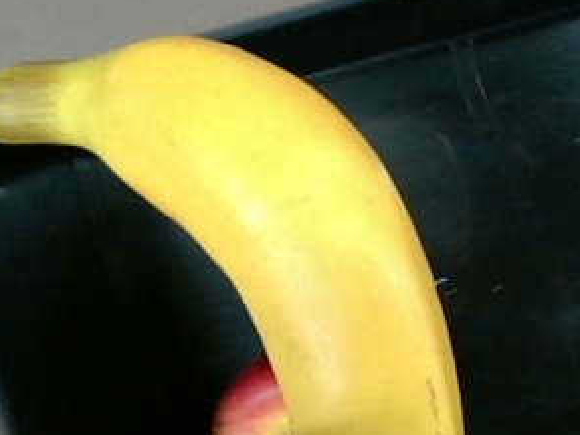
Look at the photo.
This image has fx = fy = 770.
Q1. Give an estimate of the distance between the spot at (x=210, y=22) and the spot at (x=501, y=396). In inches, please.
A1. roughly 8.7 inches

Q2. Quick one: depth of the spot at (x=565, y=2) (inches)?
A2. roughly 12.5 inches

Q3. Estimate the distance from the camera to the spot at (x=224, y=46). In inches, please.
A3. roughly 6.0 inches

Q4. How far is the spot at (x=284, y=224) from me, looking through this camera (inches)?
A4. roughly 5.2 inches

Q5. For this image, determine the depth of the spot at (x=501, y=396). In inches, please.
A5. roughly 13.8 inches

Q6. In three-dimensional space, how far apart are the spot at (x=565, y=2) and the spot at (x=149, y=301) (inches)?
A6. roughly 9.4 inches

Q7. From where this photo was taken, how far away is the spot at (x=210, y=22) (inches)?
A7. roughly 14.4 inches

